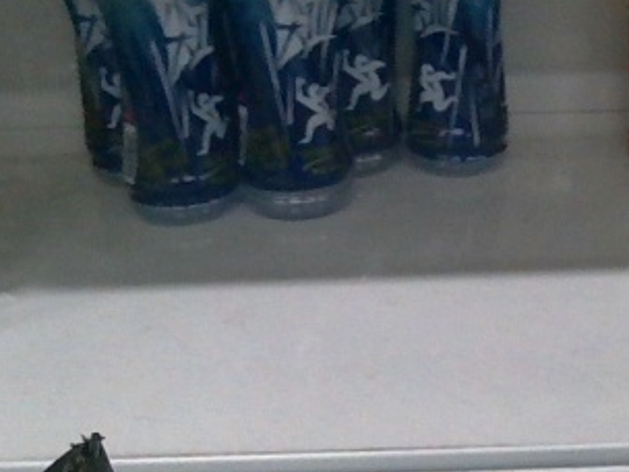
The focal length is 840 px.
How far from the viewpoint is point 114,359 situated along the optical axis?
0.387 metres

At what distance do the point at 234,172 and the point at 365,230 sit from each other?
0.089m

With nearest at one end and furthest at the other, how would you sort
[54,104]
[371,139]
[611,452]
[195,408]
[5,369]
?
[611,452] < [195,408] < [5,369] < [371,139] < [54,104]

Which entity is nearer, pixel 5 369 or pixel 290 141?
pixel 5 369

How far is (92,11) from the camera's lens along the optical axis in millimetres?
514

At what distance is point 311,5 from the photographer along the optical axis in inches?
17.94

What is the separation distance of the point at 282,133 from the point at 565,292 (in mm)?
183

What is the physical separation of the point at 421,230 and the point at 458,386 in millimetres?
151

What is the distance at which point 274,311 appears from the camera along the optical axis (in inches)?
16.47

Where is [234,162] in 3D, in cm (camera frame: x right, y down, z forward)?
(-4.8, -4.4, 51.5)

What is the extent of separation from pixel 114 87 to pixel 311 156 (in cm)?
14.0

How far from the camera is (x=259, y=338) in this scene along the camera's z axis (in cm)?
39.7

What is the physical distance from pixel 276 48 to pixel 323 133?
0.182ft

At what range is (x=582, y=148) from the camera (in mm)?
580

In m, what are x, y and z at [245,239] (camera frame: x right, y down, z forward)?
(-0.040, 0.003, 0.493)

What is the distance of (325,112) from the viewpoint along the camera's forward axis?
484 mm

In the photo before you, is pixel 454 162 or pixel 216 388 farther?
pixel 454 162

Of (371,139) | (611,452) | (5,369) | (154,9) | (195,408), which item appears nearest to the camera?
(611,452)

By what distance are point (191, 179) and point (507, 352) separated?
221mm

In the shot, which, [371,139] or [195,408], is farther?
[371,139]

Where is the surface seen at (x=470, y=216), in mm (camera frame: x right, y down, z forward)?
(94, -11, 501)

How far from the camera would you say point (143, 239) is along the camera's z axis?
50.0cm

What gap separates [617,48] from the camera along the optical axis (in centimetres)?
57.9
